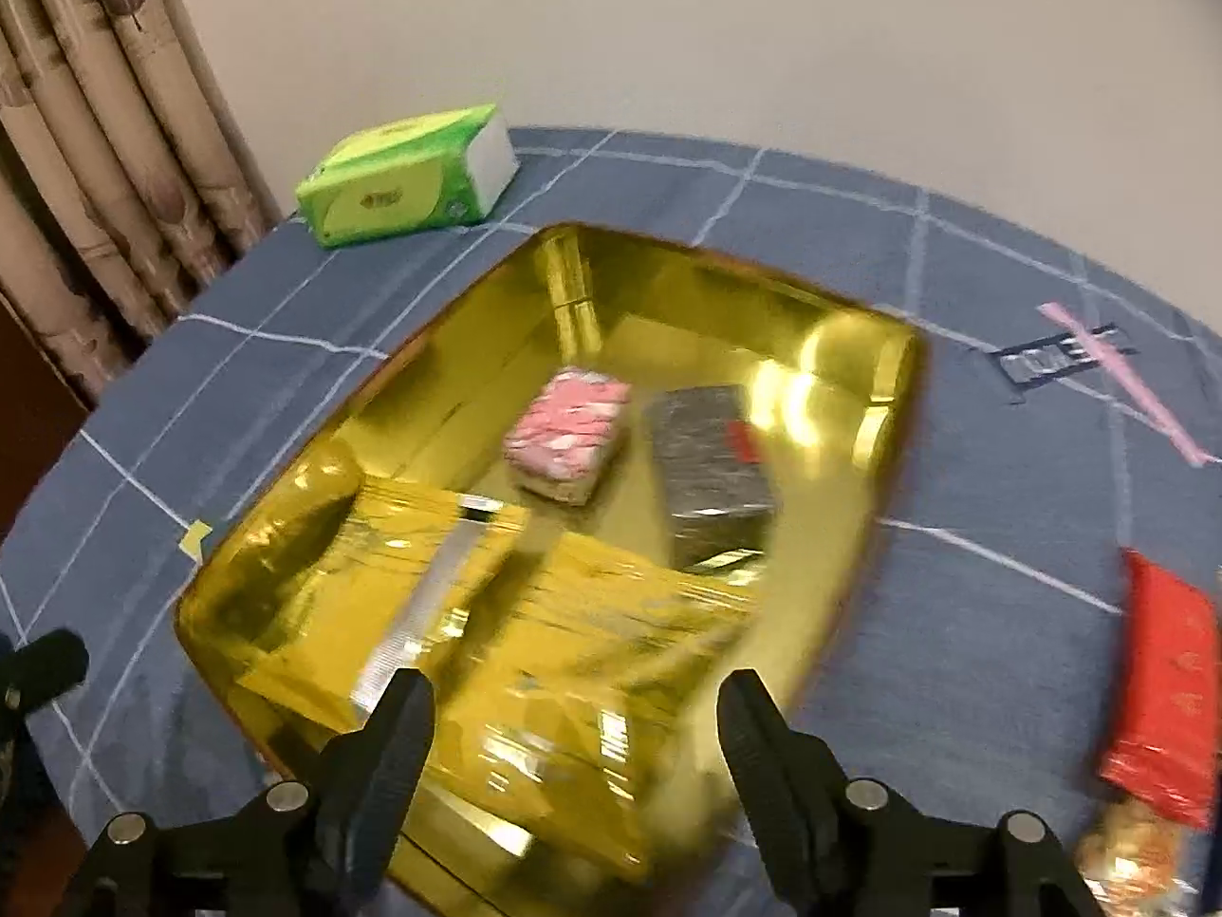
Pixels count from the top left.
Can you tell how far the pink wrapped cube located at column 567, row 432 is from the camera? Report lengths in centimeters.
about 21 cm

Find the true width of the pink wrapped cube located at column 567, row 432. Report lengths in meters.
about 0.04 m

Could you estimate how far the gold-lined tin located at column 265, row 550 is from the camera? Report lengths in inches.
about 7 in

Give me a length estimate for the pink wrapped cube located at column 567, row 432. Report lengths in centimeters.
about 5 cm

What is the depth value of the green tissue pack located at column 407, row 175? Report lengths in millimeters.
about 313 mm

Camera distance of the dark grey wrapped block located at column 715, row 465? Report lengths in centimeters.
about 19 cm

